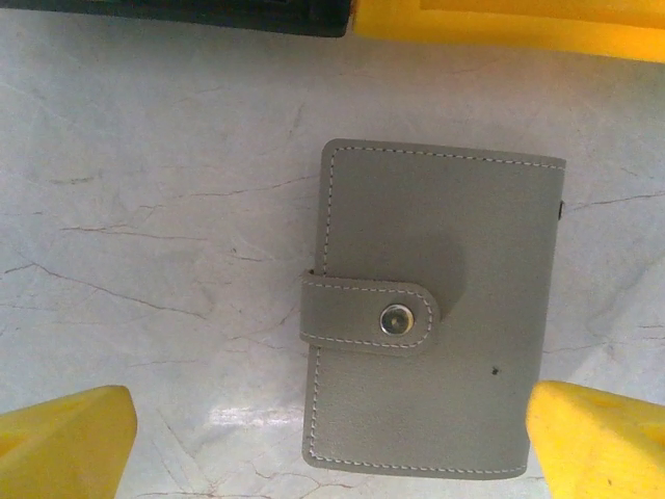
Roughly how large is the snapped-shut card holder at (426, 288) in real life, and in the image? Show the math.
Physical span ≈ 10.5 cm
Opposite edges: (402, 474), (443, 148)
Span in the image = √((443 − 402)² + (474 − 148)²) = 329 px
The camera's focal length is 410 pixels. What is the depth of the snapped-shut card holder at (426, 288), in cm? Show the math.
Depth = focal length × physical span ÷ span in the image = 410 × 10.5 ÷ 329 = 13.1 cm
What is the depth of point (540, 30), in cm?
10.6
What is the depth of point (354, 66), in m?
0.136
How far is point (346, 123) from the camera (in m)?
0.138
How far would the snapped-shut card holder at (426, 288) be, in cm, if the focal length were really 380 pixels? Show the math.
Depth = focal length × physical span ÷ span in the image = 380 × 10.5 ÷ 329 = 12.1 cm
